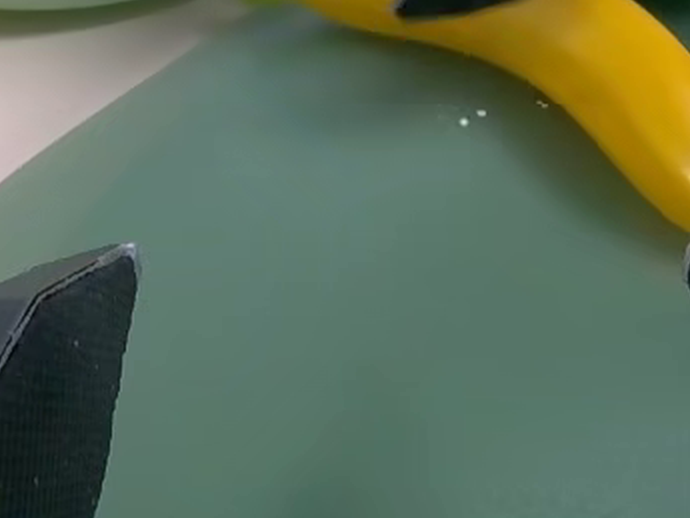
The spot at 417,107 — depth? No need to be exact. That's 23 cm.
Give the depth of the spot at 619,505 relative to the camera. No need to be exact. About 16 cm from the camera.
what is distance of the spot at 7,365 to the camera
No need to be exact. About 7 cm from the camera.
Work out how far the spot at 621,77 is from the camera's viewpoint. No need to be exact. 20 cm.
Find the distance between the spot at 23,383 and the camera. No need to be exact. 7 cm from the camera.
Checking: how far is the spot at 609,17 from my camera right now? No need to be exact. Its depth is about 21 cm.
